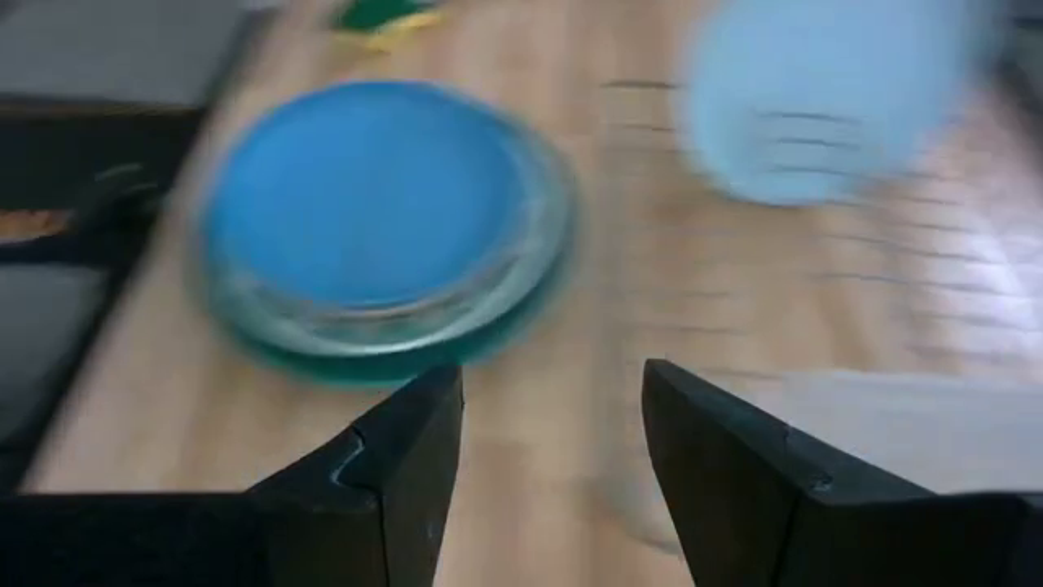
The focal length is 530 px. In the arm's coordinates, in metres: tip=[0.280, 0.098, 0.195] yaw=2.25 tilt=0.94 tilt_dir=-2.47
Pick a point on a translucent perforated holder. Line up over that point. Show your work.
Translucent perforated holder: pixel (885, 282)
Going straight down, the gripper lands at: (538, 538)
Error right in the image ≈ 0.256 m
Error up in the image ≈ 0.171 m
Image right, in the arm's axes = (cos(yaw), sin(yaw)) = (cos(2.25), sin(2.25)) = (-0.628, 0.778)
Image up, in the arm's axes = (-sin(yaw), cos(yaw)) = (-0.778, -0.628)
Move = error right × image right + error up × image up = 0.256 × (-0.628, 0.778) + 0.171 × (-0.778, -0.628) = (-0.294, 0.092) m
Target = tip + move = (0.280, 0.098) + (-0.294, 0.092) = (-0.014, 0.190) m
Length of the move = √((-0.294)² + 0.092²) = 0.308 m
Already lined up (within 0.02 m)? 0.308 ≥ 0.02, so no
